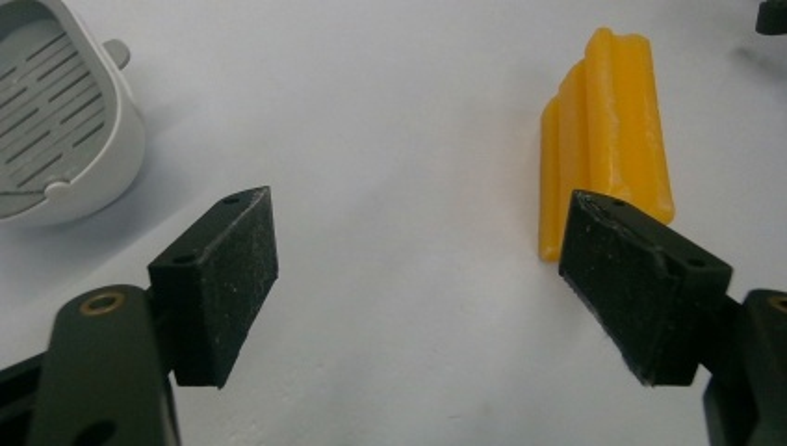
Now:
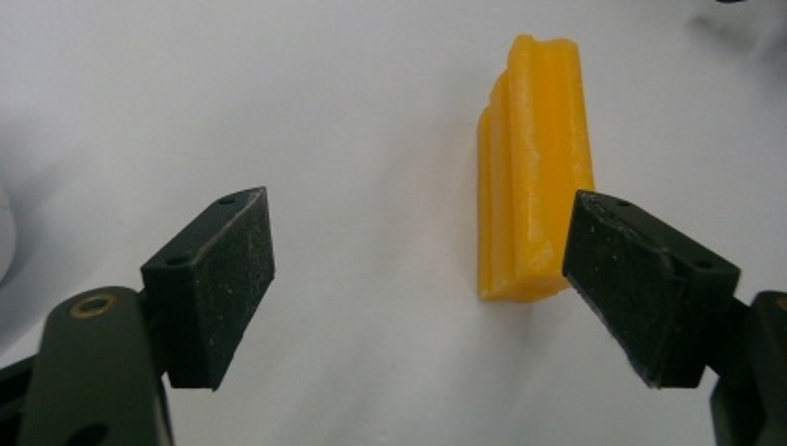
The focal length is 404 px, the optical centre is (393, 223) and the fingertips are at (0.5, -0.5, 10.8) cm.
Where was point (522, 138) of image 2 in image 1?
[602, 106]
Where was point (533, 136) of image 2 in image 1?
[613, 104]
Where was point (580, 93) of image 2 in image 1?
[651, 78]
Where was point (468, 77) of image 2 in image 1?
[535, 75]
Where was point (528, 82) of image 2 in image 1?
[608, 63]
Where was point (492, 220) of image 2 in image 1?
[562, 185]
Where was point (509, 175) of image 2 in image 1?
[585, 141]
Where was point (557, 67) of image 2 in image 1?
[632, 56]
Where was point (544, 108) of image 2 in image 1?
[622, 86]
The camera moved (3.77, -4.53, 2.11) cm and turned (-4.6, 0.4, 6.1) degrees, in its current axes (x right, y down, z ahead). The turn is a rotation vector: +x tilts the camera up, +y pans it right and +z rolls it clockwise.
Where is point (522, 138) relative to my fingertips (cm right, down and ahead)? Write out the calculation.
Match in image 1: (602, 106)
Lens distortion: small
Corrected for the turn = (602, 106) rotated by (4.6, -0.4, -6.1) degrees = (589, 48)
Disparity in y = 48 - 138 = -90 px
Pixels from centre = 48 - 223 = -175 px
Depth = (focal length * move down - pixels from centre * move ahead) / disparity = (404 * (-4.53) - (-175) * 2.11) / (-90) = (-1830.12 - (-369.25)) / (-90) = -1460.87 / (-90) = 16.2 cm
Right of the camera = (x - centre x) * depth / focal length = (522 - 393) * 16.2 / 404 = 5.2 cm
Down from the camera = (y - centre y) * depth / focal length = (138 - 223) * 16.2 / 404 = -3.4 cm
Offset = (right, down, depth) - fingertips = (5.2, -3.4, 16.2) - (0.5, -0.5, 10.8) = (4.7, -2.9, 5.4) cm
Is that point where the fingertips would close? no
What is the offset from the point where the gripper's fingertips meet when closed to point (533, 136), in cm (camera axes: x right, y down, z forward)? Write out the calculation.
Match in image 1: (613, 104)
Lens distortion: small
Corrected for the turn = (613, 104) rotated by (4.6, -0.4, -6.1) degrees = (600, 45)
Disparity in y = 45 - 136 = -91 px
Pixels from centre = 45 - 223 = -178 px
Depth = (focal length * move down - pixels from centre * move ahead) / disparity = (404 * (-4.53) - (-178) * 2.11) / (-91) = (-1830.12 - (-375.58)) / (-91) = -1454.54 / (-91) = 16.0 cm
Right of the camera = (x - centre x) * depth / focal length = (533 - 393) * 16.0 / 404 = 5.5 cm
Down from the camera = (y - centre y) * depth / focal length = (136 - 223) * 16.0 / 404 = -3.4 cm
Offset = (right, down, depth) - fingertips = (5.5, -3.4, 16.0) - (0.5, -0.5, 10.8) = (5.0, -2.9, 5.2) cm
Is that point where the fingertips would close? no
